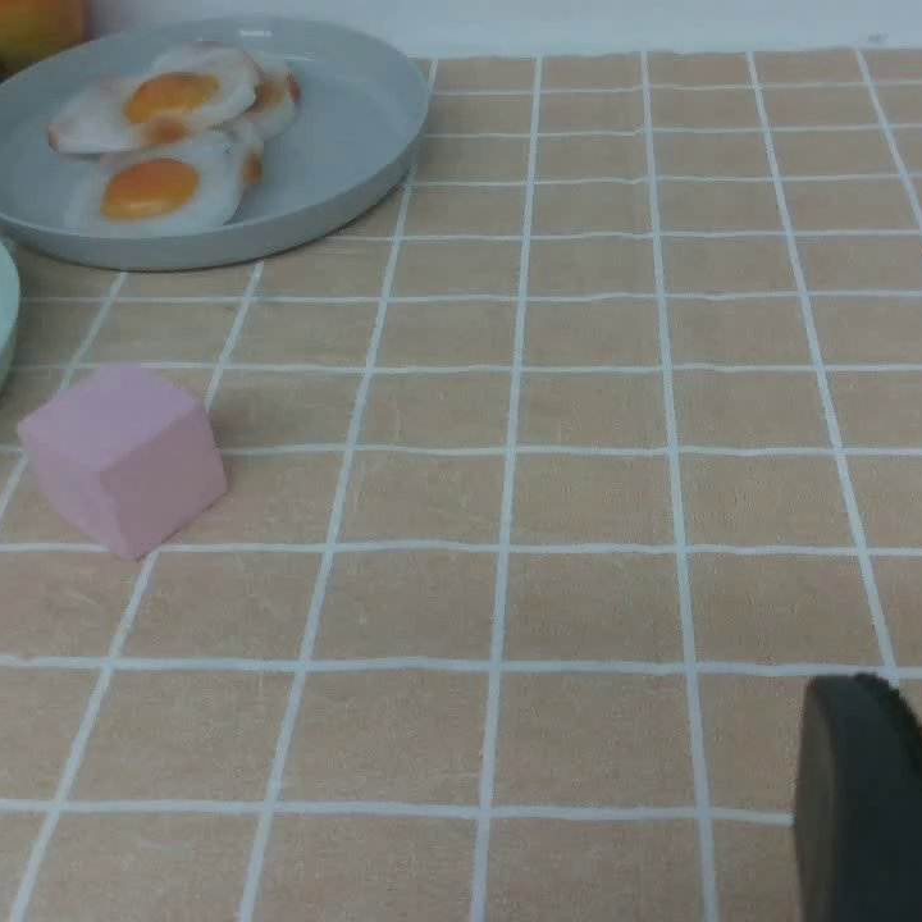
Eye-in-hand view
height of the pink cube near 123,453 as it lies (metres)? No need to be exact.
0.03
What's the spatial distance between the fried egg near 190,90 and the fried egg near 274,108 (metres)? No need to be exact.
0.04
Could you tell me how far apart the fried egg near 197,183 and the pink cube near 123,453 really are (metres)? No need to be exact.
0.18
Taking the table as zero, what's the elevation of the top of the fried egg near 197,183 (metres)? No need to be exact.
0.02
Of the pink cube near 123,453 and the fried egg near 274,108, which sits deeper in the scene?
fried egg
